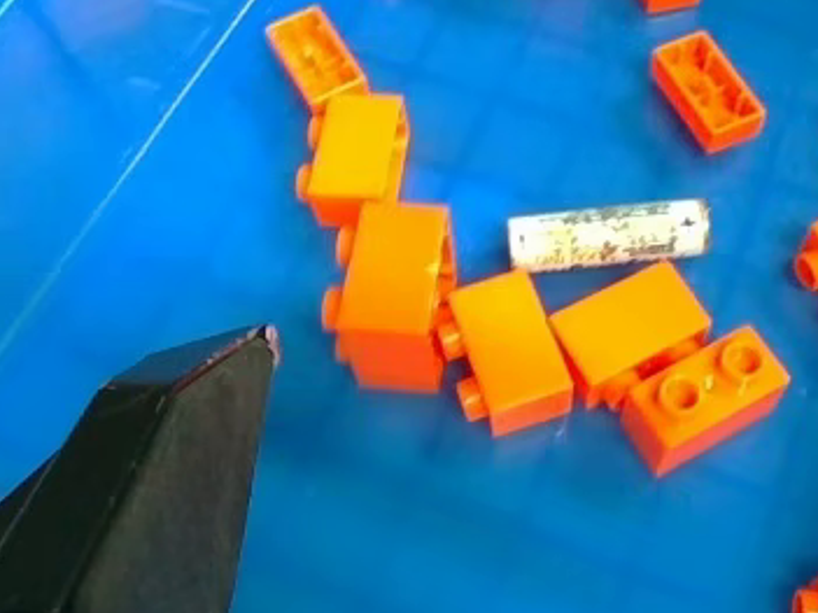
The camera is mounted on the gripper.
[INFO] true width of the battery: 13 mm
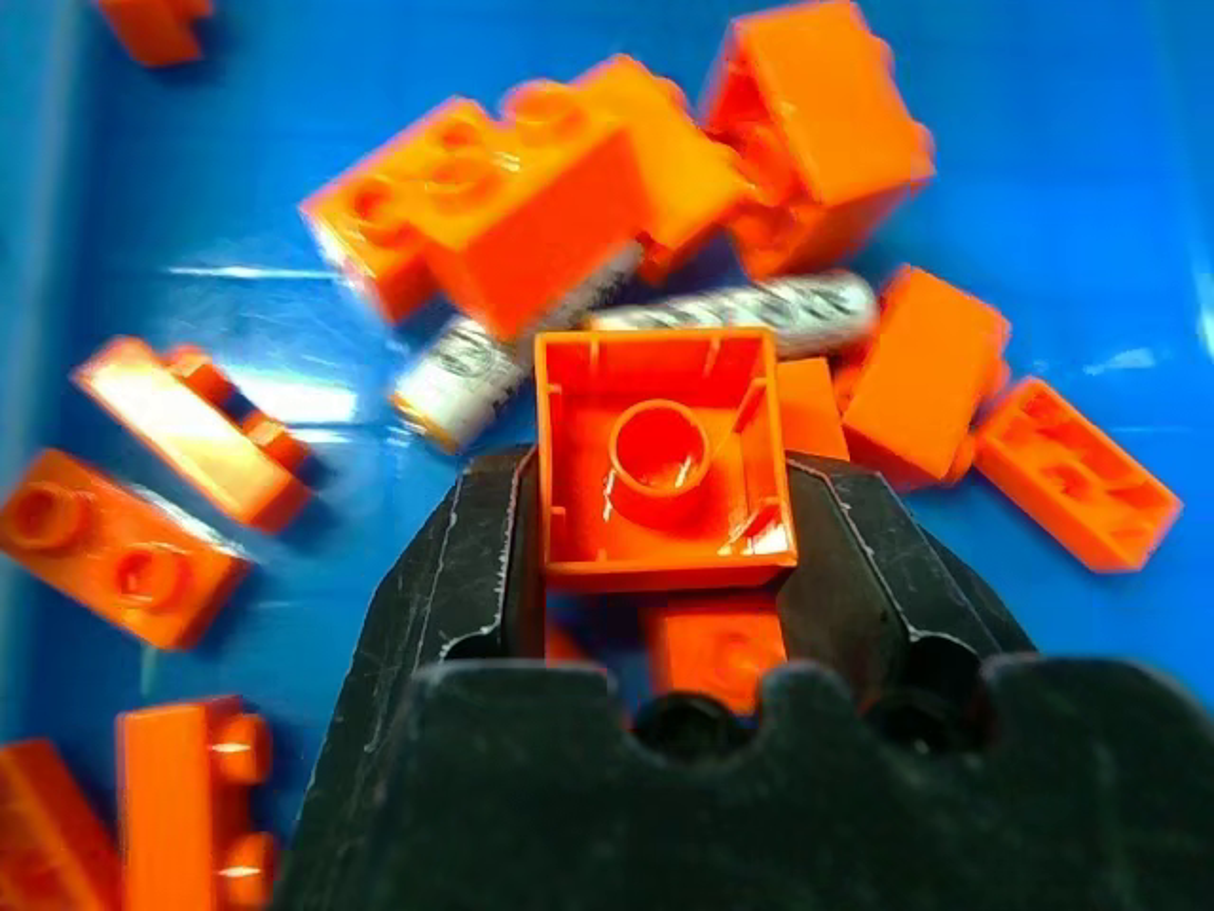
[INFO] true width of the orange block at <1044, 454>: 17 mm
